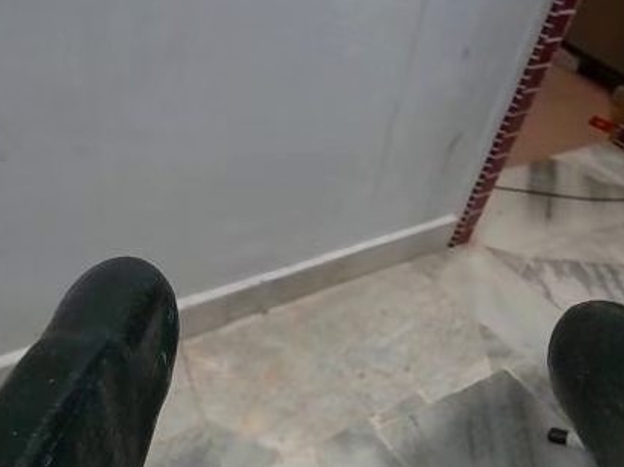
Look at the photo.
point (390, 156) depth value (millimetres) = 1128
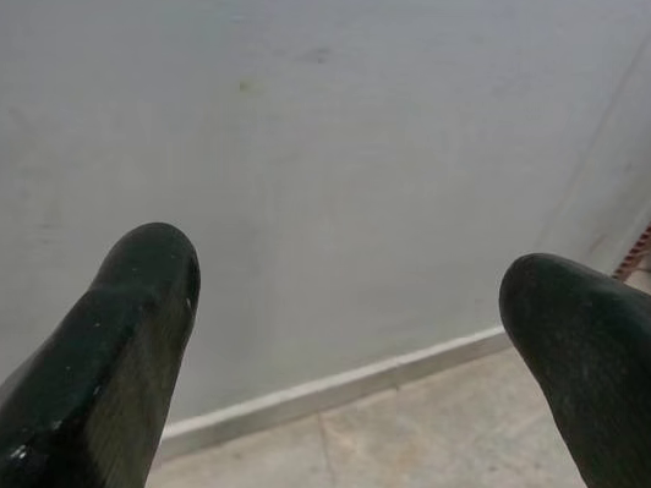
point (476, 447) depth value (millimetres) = 945
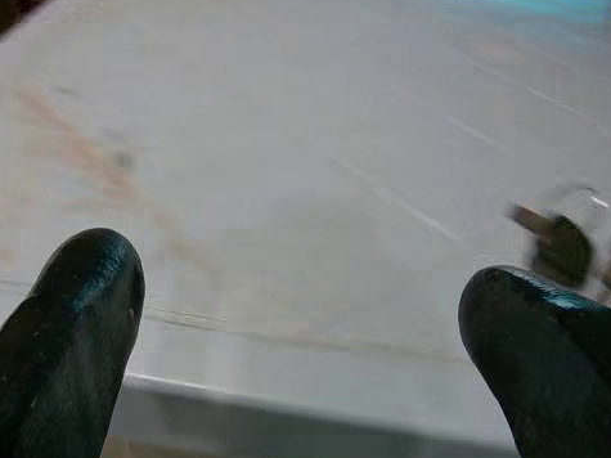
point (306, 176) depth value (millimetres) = 296
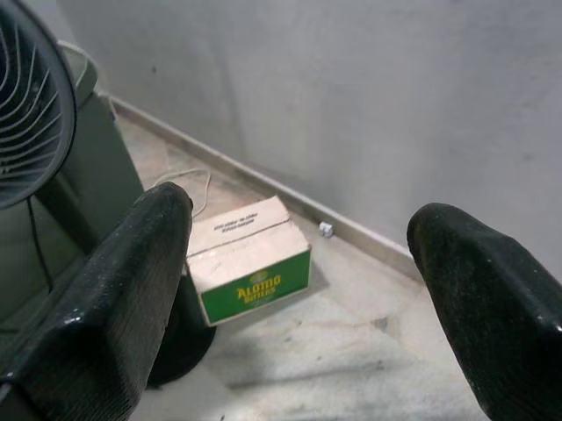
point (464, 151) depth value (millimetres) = 633
